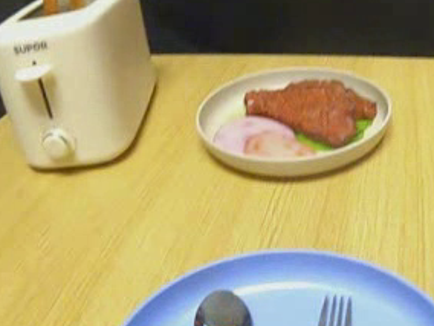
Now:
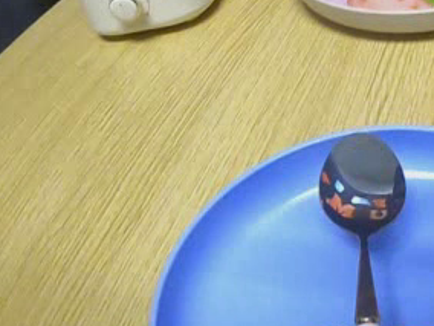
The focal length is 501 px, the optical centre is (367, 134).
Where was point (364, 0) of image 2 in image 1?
[257, 148]
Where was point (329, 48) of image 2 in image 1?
[229, 188]
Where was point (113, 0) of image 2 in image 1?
[46, 138]
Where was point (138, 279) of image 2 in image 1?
out of view
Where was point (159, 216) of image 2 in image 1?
[96, 321]
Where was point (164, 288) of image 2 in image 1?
out of view
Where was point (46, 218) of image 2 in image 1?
out of view
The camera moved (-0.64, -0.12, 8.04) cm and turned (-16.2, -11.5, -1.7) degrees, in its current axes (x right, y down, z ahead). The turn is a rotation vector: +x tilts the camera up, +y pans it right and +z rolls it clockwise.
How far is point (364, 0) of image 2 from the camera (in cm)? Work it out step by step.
Same point in image 1: (257, 148)
Lens distortion: too large to triangulate
Estimated depth ≈ 38.7 cm
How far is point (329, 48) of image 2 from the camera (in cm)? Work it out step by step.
Same point in image 1: (229, 188)
Lens distortion: too large to triangulate
Estimated depth ≈ 36.9 cm
